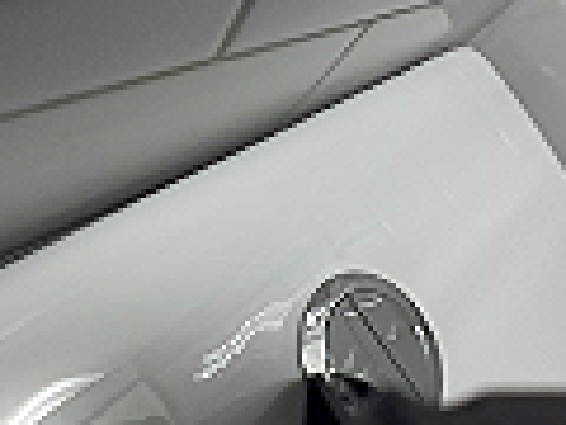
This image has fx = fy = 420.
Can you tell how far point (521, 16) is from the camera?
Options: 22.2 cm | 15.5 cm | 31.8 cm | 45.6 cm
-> 31.8 cm
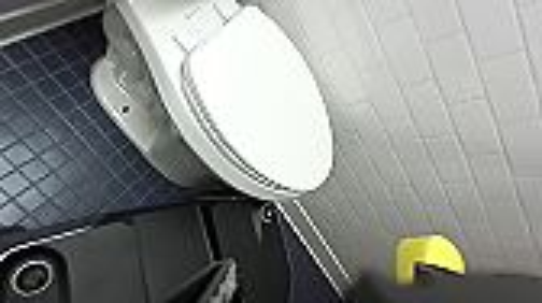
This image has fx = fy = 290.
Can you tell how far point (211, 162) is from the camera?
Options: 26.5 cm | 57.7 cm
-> 57.7 cm
